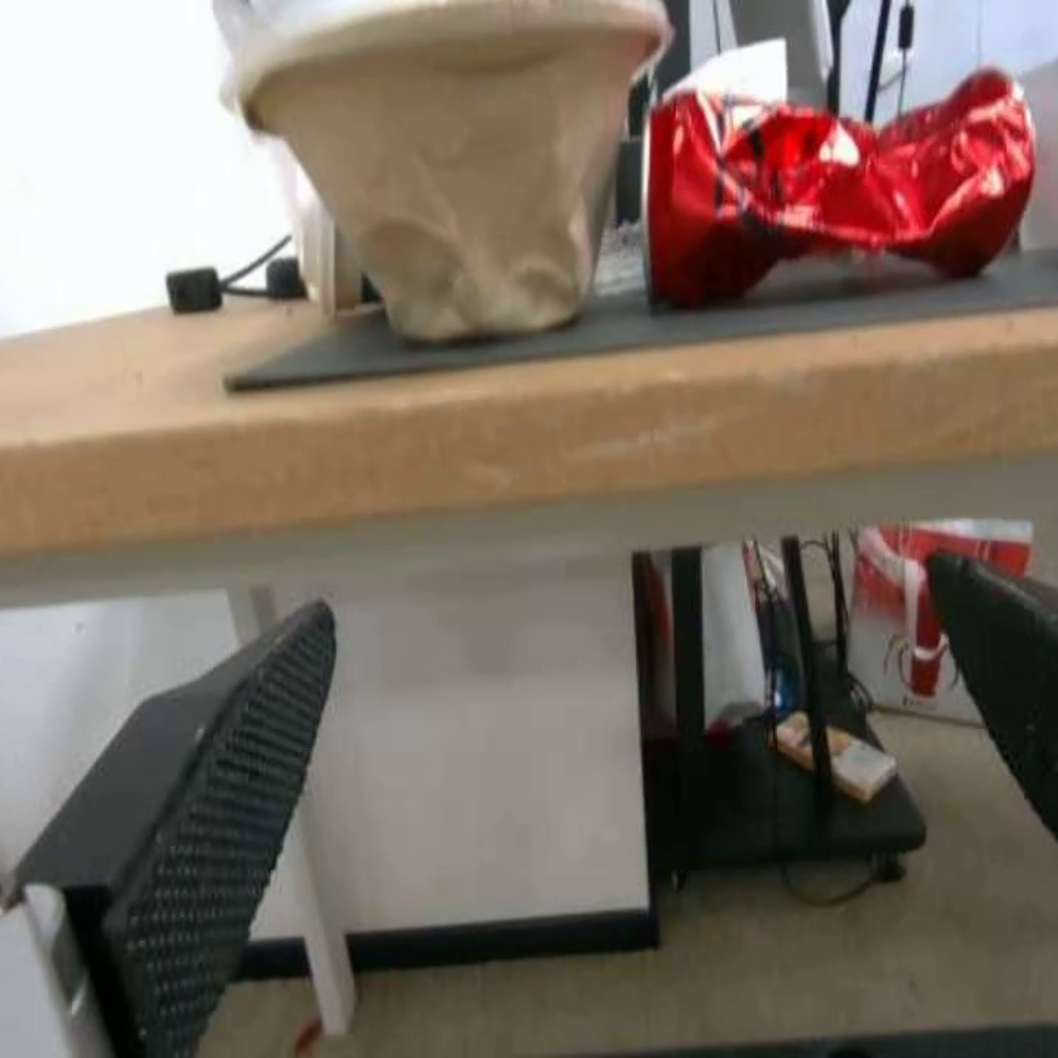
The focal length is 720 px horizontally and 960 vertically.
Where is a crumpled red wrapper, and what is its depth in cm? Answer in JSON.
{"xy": [830, 185], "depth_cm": 22.9}
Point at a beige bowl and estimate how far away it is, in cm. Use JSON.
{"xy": [448, 163], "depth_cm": 18.6}
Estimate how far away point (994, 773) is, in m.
1.25
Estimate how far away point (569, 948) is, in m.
1.01
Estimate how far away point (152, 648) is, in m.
0.91
